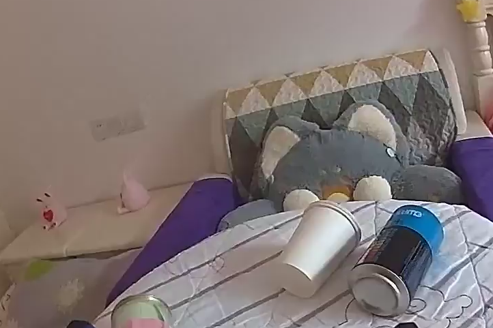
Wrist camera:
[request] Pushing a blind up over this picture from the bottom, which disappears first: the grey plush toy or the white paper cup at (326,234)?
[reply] the white paper cup
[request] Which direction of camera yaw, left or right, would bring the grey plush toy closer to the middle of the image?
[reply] right
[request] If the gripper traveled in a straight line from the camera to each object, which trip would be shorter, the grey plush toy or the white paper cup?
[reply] the white paper cup
